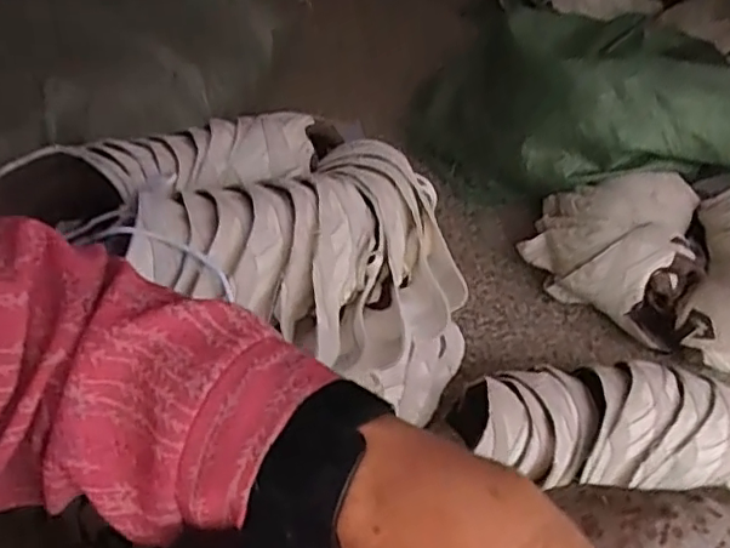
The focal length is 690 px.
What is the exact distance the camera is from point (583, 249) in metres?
0.947

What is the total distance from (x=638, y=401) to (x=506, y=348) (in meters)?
0.247

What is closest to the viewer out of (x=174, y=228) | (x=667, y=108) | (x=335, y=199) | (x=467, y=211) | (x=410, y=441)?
(x=410, y=441)

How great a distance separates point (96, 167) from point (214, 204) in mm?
137

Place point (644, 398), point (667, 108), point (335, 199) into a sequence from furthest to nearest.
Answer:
point (667, 108) > point (644, 398) > point (335, 199)

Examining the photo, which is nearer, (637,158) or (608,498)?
(608,498)

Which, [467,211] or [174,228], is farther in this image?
[467,211]

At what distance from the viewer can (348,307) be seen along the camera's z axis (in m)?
0.642

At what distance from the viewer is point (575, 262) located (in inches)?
37.46

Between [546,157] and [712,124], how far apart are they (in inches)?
9.09

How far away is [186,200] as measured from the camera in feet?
1.927

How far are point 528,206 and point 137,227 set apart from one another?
758 mm

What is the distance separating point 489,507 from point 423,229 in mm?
526

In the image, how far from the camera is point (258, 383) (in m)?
0.234

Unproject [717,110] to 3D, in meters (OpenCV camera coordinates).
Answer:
(0.486, -0.225, 0.955)

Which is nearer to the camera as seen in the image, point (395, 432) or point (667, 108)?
point (395, 432)

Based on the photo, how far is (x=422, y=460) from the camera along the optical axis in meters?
0.223

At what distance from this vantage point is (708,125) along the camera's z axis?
3.173 ft

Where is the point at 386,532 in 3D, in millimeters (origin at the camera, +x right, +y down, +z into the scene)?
(6, 78, 209)

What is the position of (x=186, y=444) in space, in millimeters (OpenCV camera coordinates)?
(-60, 57, 232)

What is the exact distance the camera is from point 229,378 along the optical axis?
233 mm

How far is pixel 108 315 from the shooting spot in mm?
239

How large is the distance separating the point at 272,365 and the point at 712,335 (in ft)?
2.586
